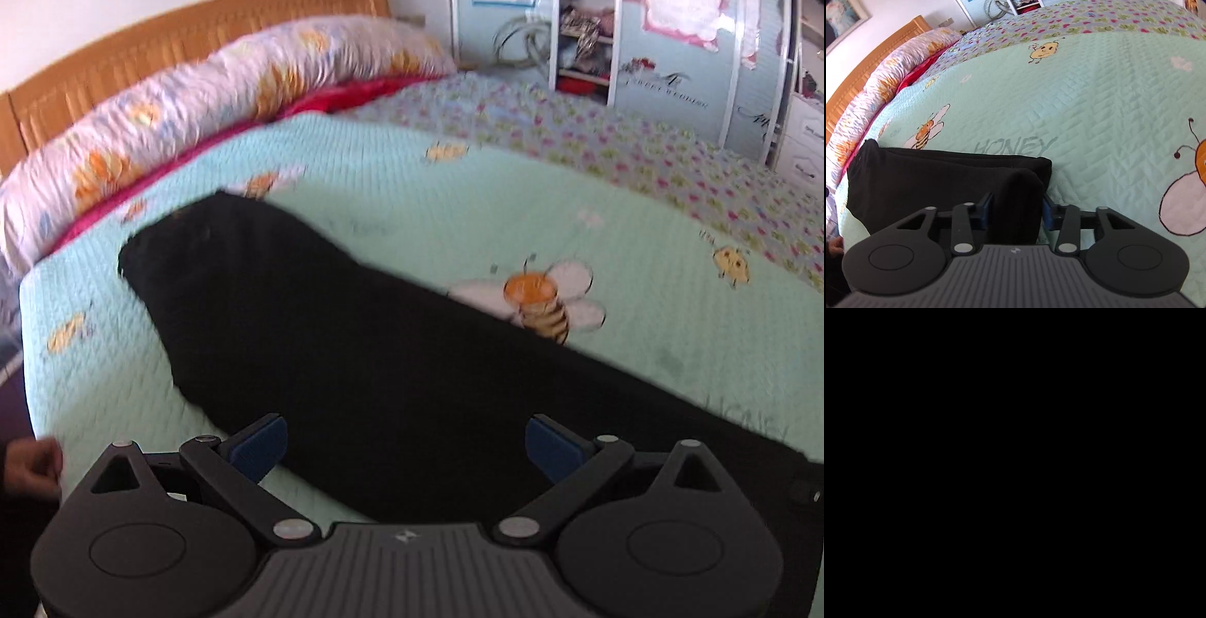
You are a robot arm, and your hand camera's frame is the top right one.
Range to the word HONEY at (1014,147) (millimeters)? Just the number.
250

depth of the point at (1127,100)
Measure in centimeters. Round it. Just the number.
21

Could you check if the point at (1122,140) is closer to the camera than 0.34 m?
Yes.

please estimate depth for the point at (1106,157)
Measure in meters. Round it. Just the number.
0.18

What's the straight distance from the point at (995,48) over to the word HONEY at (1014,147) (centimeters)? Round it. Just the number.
55

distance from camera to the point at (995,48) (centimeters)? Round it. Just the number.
60

